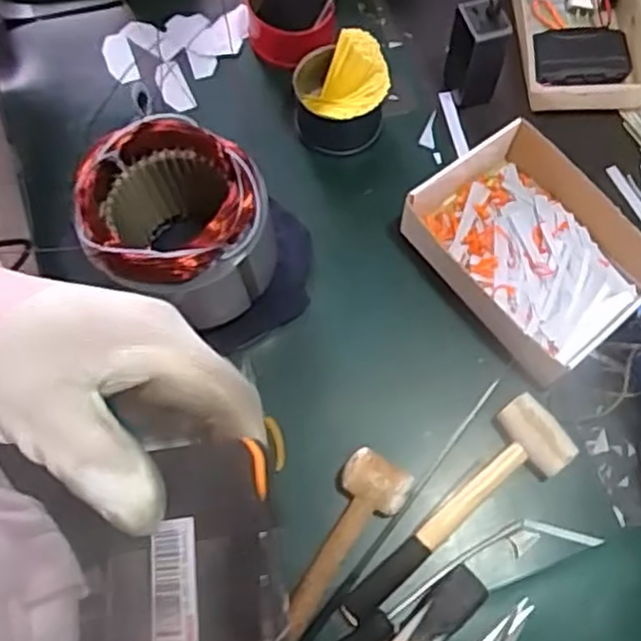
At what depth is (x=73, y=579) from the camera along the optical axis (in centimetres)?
58.7

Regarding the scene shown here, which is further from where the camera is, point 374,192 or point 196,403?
point 374,192

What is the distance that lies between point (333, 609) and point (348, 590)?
20 mm

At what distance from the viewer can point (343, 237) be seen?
80.1 cm

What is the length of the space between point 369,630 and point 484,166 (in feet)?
1.621

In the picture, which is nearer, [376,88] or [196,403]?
[196,403]

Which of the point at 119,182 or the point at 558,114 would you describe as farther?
the point at 558,114

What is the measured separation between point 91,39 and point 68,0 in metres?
0.062

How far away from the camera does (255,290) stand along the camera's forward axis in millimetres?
725

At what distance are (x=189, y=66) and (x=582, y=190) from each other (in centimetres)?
49.2

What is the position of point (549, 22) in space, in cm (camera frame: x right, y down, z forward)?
(30.7, -40.0, 89.1)

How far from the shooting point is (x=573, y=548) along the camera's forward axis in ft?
2.245

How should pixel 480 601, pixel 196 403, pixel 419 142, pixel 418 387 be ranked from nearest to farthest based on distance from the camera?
pixel 196 403 → pixel 480 601 → pixel 418 387 → pixel 419 142

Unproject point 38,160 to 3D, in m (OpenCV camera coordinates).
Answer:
(-0.317, -0.190, 0.893)

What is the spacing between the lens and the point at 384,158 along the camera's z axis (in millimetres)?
824

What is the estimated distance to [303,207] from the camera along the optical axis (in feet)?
2.677

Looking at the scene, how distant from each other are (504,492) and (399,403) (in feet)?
0.449

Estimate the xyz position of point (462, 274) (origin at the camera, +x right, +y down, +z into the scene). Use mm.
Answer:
(149, -49, 723)

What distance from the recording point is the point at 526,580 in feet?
2.220

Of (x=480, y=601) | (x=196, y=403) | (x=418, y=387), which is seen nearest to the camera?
(x=196, y=403)

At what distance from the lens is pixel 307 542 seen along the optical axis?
716 millimetres

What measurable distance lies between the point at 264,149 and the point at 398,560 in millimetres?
472

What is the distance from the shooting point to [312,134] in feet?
2.747
